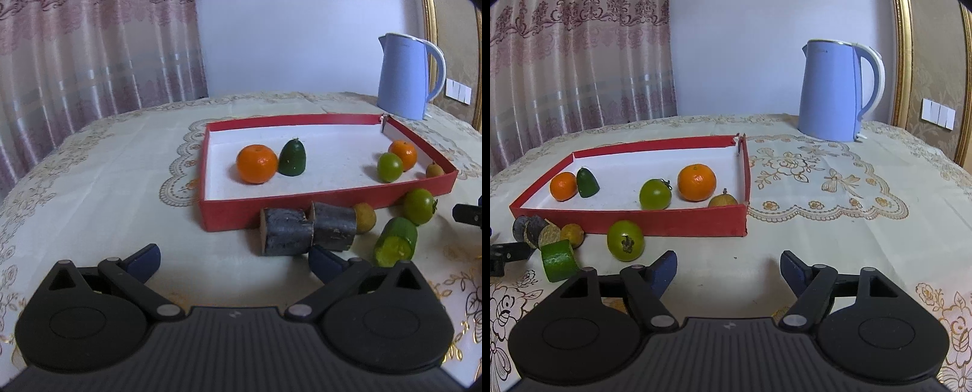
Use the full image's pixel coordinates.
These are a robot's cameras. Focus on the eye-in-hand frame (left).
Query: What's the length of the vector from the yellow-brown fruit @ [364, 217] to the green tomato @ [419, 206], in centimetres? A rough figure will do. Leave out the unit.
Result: 7
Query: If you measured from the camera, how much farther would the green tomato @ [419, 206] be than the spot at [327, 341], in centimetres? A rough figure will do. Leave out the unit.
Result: 11
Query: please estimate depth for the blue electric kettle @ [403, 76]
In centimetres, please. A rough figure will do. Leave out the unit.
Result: 39
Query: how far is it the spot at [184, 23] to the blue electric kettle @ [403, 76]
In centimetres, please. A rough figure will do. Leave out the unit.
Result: 115
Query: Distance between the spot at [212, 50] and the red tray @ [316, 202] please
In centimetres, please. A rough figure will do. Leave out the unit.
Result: 128
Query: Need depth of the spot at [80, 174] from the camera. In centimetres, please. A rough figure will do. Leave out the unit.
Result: 30
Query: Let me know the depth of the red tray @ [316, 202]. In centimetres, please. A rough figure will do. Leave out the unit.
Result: 16
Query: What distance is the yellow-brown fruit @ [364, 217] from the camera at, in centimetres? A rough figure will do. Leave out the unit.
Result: 16
